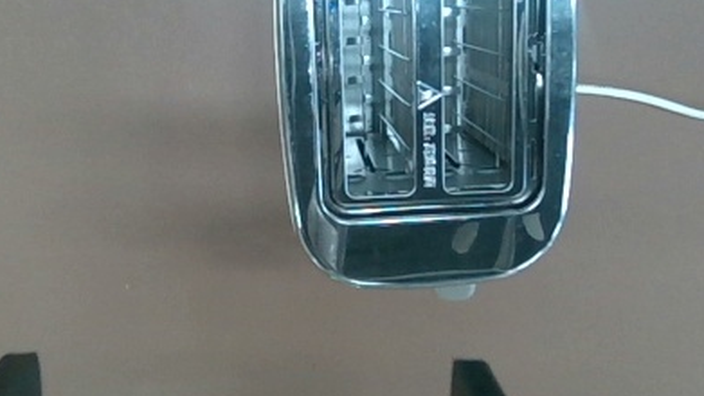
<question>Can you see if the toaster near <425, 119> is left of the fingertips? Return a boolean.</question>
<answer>False</answer>
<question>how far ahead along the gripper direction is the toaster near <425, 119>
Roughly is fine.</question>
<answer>0.20m or so.</answer>
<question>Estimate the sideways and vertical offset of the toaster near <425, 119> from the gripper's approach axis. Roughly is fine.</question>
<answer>It's 0.08m right and 0.04m up.</answer>
